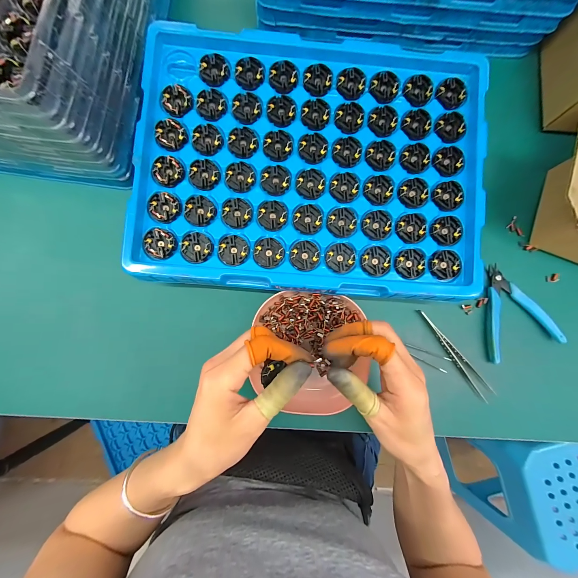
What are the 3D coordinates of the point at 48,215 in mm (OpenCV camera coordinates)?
(-463, -142, 476)

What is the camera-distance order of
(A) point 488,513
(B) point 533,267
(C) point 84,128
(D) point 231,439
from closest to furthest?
1. (D) point 231,439
2. (C) point 84,128
3. (B) point 533,267
4. (A) point 488,513

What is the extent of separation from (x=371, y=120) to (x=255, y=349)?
0.902 feet

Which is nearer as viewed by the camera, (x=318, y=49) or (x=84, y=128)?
(x=84, y=128)

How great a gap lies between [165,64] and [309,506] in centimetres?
49.1

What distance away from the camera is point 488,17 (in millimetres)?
294

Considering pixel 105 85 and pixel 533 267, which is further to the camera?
pixel 533 267

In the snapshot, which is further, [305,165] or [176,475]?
[305,165]

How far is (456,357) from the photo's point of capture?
11.58 inches

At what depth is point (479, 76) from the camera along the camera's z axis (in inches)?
10.53

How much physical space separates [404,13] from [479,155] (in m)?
0.202

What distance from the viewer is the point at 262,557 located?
0.199 metres

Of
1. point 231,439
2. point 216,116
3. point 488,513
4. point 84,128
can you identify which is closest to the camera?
point 231,439

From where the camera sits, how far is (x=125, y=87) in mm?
271

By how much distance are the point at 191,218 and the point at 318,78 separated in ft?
0.683

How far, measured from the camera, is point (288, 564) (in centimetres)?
19.5

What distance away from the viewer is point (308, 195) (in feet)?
0.878

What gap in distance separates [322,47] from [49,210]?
1.803ft

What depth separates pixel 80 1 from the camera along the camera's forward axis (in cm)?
21.0

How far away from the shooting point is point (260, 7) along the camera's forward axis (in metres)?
0.306

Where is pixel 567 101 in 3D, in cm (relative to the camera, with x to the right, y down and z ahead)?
(33.4, -22.5, 29.6)

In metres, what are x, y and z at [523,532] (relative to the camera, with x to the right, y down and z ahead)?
(0.560, 0.581, 0.589)

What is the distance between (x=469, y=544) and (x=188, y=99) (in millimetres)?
566
